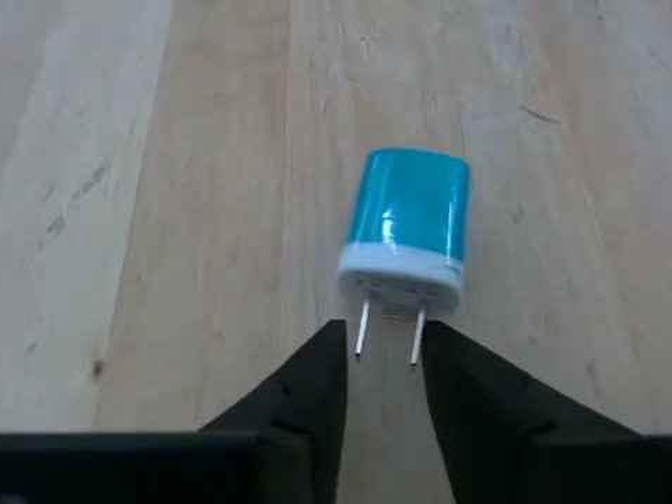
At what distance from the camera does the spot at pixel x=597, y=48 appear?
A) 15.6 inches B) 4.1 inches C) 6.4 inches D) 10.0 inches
C)
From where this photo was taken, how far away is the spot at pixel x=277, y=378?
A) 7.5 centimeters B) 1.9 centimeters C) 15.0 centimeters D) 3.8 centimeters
A)
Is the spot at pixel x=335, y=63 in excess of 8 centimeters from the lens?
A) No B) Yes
B)
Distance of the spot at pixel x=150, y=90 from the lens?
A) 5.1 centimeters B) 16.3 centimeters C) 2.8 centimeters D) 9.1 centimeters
B)
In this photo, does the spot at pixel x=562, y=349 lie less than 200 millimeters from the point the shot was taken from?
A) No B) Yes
B)
